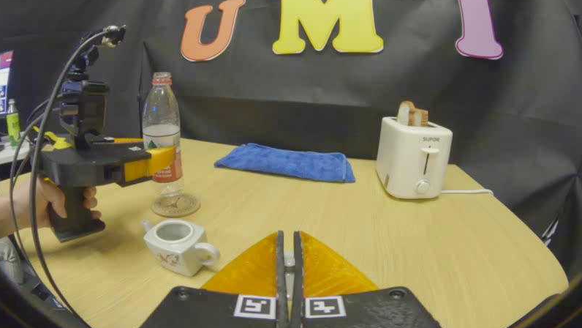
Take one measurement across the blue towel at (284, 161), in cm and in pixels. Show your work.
True span ≈ 34.5 cm
Edges: (227, 155), (351, 169)
Span in pixels = √((351 − 227)² + (169 − 155)²) = 125 px
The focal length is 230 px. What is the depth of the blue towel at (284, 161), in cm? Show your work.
Distance from the camera = focal length × true span / span in pixels = 230 × 34.5 / 125 = 63.5 cm
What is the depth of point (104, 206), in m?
0.31
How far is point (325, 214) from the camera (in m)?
0.38
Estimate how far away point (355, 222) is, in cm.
34.8
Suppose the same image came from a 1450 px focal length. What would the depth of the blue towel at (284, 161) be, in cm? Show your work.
Distance from the camera = focal length × true span / span in pixels = 1450 × 34.5 / 125 = 400.2 cm
